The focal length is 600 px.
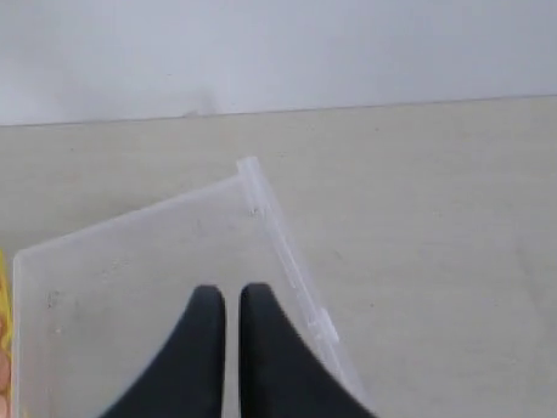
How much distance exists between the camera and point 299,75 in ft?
2.22

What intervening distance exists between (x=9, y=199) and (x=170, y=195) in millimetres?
198

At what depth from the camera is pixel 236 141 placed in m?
0.71

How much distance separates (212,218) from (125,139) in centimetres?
20.1

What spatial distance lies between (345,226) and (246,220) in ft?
0.34

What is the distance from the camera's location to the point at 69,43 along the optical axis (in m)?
0.67

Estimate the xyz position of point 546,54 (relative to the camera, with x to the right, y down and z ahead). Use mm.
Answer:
(276, -161, 635)

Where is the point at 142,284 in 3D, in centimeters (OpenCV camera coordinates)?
(-13.1, 7.3, 57.9)

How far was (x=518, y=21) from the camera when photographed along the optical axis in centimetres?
60.9

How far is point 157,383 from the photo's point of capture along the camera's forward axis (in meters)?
0.08

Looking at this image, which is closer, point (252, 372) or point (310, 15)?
point (252, 372)

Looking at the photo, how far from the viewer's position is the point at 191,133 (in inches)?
28.61

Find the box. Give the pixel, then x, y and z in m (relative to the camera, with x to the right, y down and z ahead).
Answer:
(117, 264), at (-0.162, 0.056, 0.599)

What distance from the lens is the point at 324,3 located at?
0.61m

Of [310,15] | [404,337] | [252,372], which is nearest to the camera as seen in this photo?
[252,372]

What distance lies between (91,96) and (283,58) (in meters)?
0.25

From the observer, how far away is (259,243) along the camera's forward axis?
597 mm
